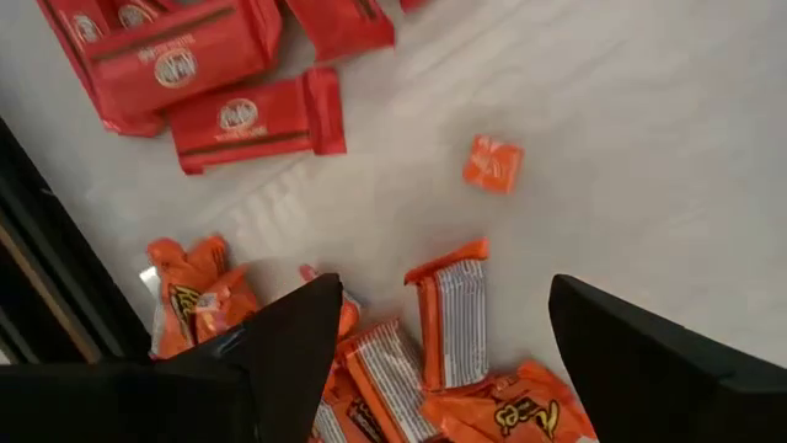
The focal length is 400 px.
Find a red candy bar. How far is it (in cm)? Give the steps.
Location: (252, 122)
Opposite edges: (172, 132), (339, 109)
Apparent size = √((339 − 172)² + (132 − 109)²) = 169 px
Actual size ≈ 8.1 cm
Distance = focal length × actual size / apparent size = 400 × 8.1 / 169 = 19.2 cm
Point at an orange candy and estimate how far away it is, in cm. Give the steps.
Location: (493, 165)
Opposite edges: (470, 157), (517, 173)
Apparent size = √((517 − 470)² + (173 − 157)²) = 50 px
Actual size ≈ 2.0 cm
Distance = focal length × actual size / apparent size = 400 × 2.0 / 50 = 16.0 cm
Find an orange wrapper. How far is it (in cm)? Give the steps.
Location: (449, 278)
Opposite edges: (445, 256), (468, 384)
Apparent size = √((468 − 445)² + (384 − 256)²) = 130 px
Actual size ≈ 6.0 cm
Distance = focal length × actual size / apparent size = 400 × 6.0 / 130 = 18.5 cm
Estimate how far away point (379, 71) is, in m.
0.176
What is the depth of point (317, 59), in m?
0.163
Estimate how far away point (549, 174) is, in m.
0.173
